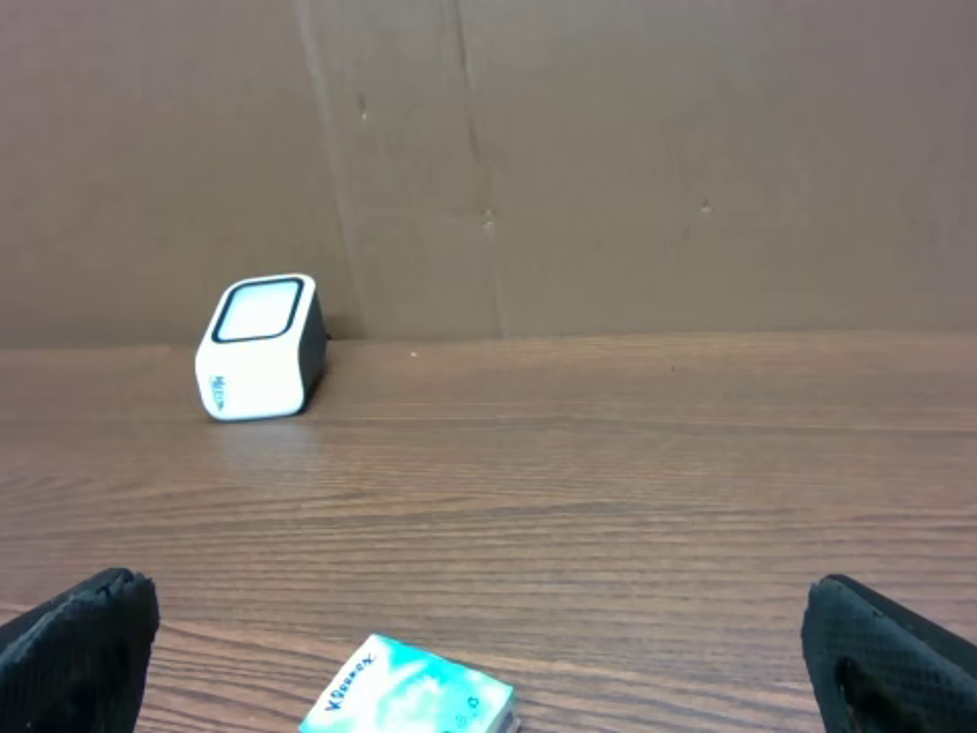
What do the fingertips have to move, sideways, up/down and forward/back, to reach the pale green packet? 3.7 centimeters to the left, 15.9 centimeters down, 11.4 centimeters forward
